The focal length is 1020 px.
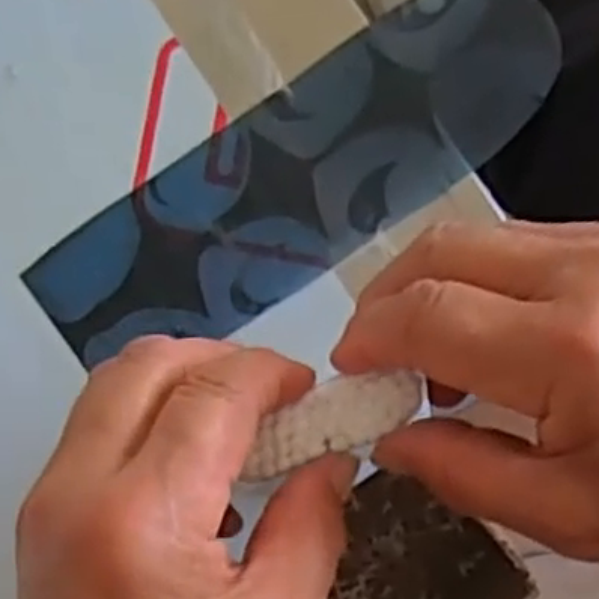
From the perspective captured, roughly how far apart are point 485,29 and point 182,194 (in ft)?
0.382

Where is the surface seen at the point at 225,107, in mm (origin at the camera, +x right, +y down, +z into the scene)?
(-25, -66, 352)

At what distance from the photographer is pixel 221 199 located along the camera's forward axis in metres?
0.350

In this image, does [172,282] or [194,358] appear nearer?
[194,358]

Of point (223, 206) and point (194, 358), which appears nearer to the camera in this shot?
point (194, 358)

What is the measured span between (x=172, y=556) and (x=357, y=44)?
202 mm

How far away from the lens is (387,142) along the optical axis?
347 mm

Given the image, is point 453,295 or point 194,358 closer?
point 453,295

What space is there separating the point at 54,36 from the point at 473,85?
0.145 metres

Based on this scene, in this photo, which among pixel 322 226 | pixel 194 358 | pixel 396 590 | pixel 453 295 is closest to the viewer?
pixel 453 295

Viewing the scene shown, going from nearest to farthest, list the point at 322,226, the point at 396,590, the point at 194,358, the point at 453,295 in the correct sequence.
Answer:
the point at 453,295
the point at 194,358
the point at 322,226
the point at 396,590

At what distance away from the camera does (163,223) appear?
0.349 m

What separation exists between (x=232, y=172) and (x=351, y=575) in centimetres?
48.9

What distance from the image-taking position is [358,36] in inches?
13.80

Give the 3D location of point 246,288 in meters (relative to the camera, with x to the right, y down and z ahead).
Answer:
(-0.018, -0.004, 0.347)

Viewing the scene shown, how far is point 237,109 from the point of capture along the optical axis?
0.351 metres

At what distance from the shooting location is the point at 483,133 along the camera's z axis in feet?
1.138

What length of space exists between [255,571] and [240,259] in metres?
0.137

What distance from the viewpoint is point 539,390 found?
0.704 ft

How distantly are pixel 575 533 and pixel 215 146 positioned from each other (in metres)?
0.185

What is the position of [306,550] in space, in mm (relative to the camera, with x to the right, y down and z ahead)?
(2, 60, 244)

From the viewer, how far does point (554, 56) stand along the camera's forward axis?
0.346 m

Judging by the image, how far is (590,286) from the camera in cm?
21.8
